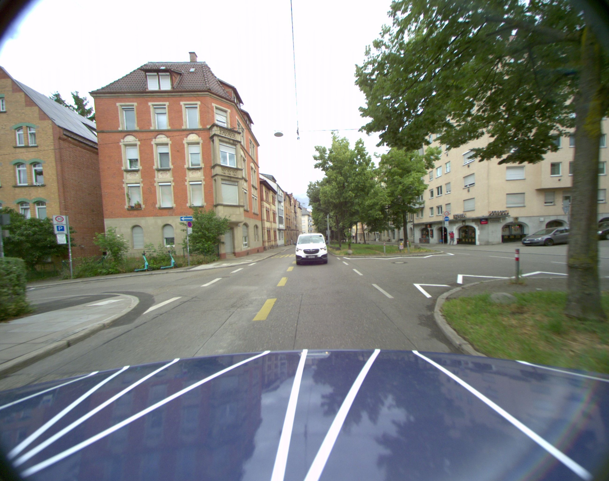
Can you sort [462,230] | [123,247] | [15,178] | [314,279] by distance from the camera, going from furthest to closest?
[462,230] → [15,178] → [123,247] → [314,279]

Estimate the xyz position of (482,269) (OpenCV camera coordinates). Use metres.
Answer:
(6.14, 0.94, 7.44)

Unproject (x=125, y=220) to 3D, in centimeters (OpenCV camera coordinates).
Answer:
(-1487, -181, 1762)

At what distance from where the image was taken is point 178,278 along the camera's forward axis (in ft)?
35.8

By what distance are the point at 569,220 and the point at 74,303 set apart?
12258 millimetres

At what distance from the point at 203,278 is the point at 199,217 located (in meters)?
7.15

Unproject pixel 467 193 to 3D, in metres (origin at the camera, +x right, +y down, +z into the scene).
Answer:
(19.08, -5.76, 25.21)

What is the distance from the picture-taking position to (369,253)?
14.2 metres

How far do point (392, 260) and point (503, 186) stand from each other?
20.7 m

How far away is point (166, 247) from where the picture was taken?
1804cm

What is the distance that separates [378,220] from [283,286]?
1453 centimetres

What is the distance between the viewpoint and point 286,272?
1029 centimetres

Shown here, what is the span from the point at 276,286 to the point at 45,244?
60.7 ft

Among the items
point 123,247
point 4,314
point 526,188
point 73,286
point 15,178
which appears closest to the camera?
point 4,314

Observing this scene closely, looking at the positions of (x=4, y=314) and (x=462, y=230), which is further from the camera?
(x=462, y=230)

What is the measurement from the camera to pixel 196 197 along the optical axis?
1792 centimetres

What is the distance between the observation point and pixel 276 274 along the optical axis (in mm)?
9930

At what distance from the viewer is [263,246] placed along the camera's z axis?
28.0m

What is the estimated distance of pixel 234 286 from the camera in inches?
317

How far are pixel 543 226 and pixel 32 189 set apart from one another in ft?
152

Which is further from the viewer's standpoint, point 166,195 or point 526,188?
point 526,188

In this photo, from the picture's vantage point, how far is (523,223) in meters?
22.4

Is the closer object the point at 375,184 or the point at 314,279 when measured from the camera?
the point at 314,279
